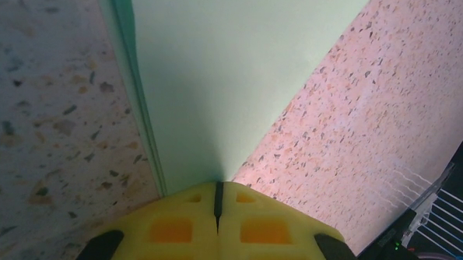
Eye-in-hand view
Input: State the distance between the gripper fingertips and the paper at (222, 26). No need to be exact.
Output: 5 cm
